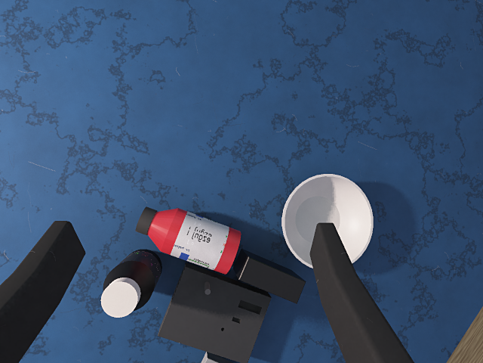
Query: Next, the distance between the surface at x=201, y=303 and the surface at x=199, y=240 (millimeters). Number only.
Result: 83
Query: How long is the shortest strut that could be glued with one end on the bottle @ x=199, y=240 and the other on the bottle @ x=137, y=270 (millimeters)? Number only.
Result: 12
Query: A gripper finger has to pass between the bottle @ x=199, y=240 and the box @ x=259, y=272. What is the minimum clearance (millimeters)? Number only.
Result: 12
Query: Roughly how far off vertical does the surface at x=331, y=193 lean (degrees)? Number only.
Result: 52
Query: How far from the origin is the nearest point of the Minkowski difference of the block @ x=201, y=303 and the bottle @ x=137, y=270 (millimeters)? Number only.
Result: 23
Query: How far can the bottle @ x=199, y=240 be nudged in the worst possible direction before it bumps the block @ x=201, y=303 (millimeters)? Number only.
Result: 9
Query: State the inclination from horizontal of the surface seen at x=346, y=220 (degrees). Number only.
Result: 36
